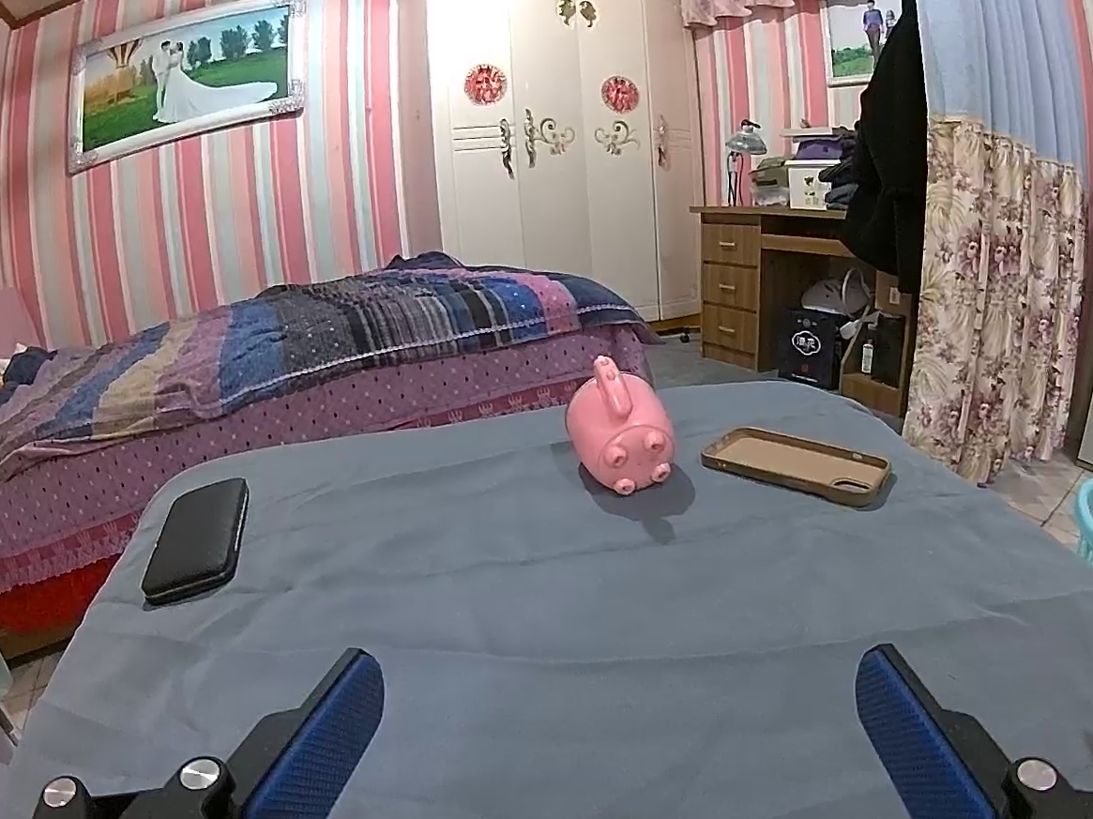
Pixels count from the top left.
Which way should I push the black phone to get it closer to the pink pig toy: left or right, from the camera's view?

right

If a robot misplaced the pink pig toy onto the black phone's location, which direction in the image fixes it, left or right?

right

